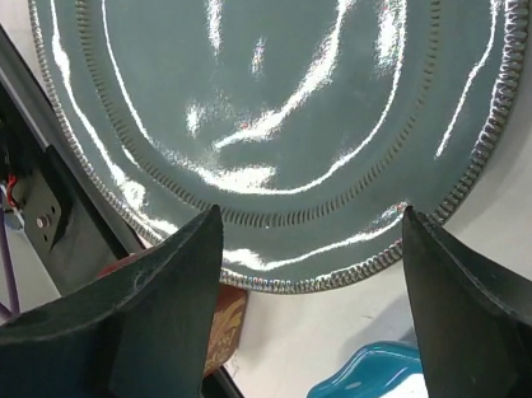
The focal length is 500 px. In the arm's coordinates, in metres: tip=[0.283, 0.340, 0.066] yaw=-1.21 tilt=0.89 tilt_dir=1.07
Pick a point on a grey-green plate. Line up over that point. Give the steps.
Grey-green plate: pixel (283, 31)
Going straight down, the gripper lands at: (376, 193)
Error right in the picture ≈ -0.042 m
Error up in the picture ≈ 0.056 m
Picture right, in the arm's axes = (cos(yaw), sin(yaw)) = (cos(-1.21), sin(-1.21)) = (0.353, -0.936)
Picture up, in the arm's axes = (-sin(yaw), cos(yaw)) = (0.936, 0.353)
Move = error right × picture right + error up × picture up = -0.042 × (0.353, -0.936) + 0.056 × (0.936, 0.353) = (0.038, 0.059) m
Goal = tip + move = (0.283, 0.340) + (0.038, 0.059) = (0.321, 0.399) m
Length of the move = √(0.038² + 0.059²) = 0.070 m
Lined up before the move (within 0.02 m)? 0.070 ≥ 0.02, so no
